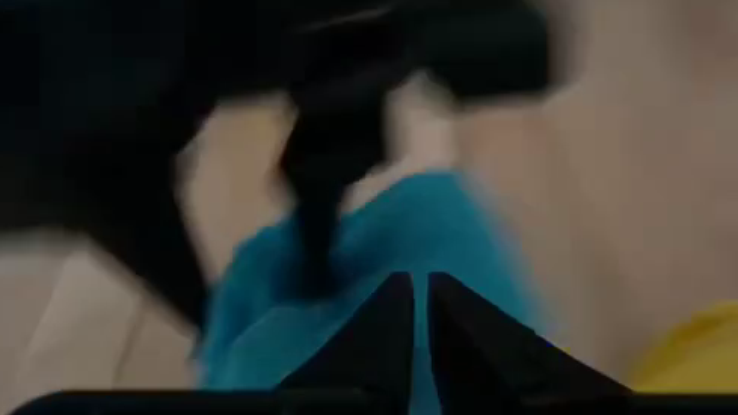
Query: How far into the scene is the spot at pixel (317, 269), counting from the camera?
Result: 153 mm
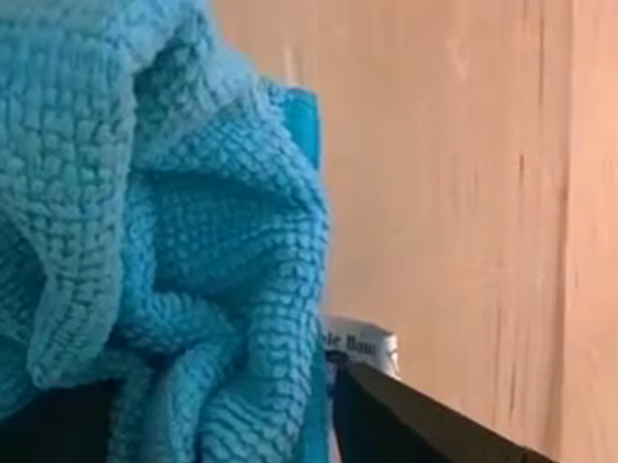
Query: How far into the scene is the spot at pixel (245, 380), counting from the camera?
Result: 96 mm
